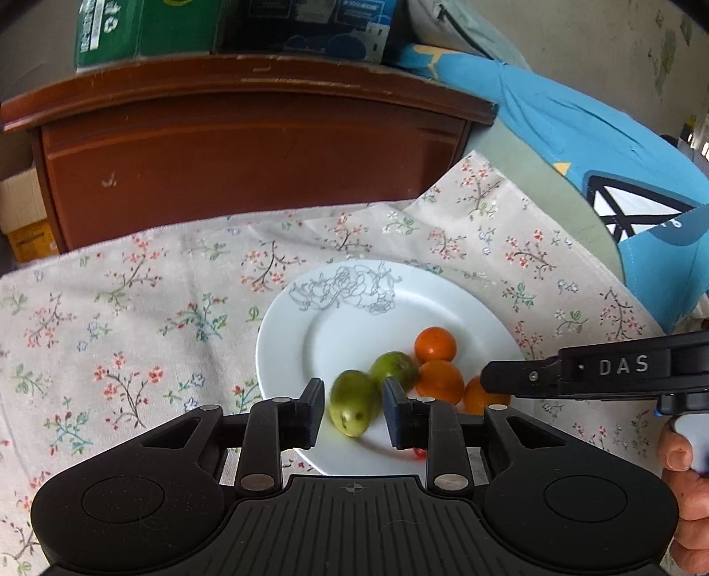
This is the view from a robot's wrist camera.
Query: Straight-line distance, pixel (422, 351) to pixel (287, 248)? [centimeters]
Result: approximately 14.5 cm
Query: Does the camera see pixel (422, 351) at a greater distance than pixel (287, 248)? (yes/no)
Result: no
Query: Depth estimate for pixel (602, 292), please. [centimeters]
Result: approximately 24.6 cm
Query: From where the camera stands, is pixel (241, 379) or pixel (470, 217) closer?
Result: pixel (241, 379)
